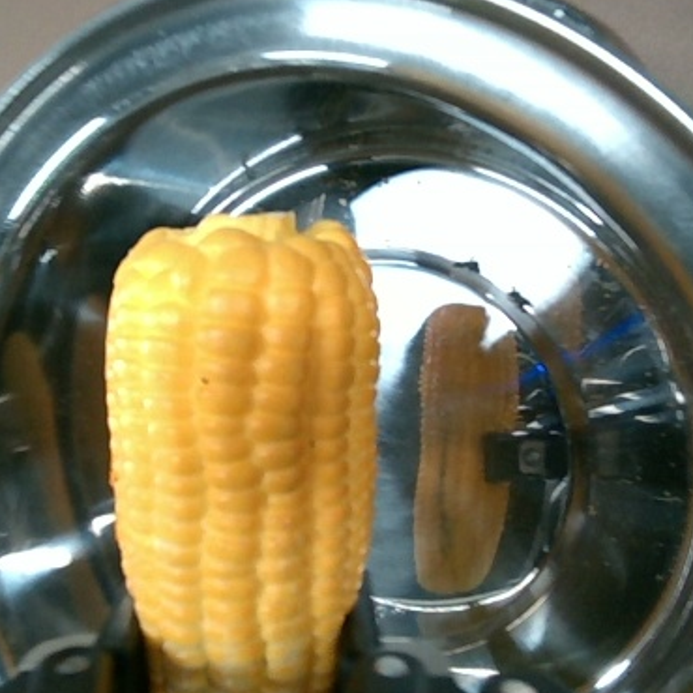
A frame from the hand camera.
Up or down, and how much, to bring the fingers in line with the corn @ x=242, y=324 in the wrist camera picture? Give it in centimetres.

up by 6.9

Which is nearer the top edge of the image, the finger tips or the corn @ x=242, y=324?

the corn @ x=242, y=324

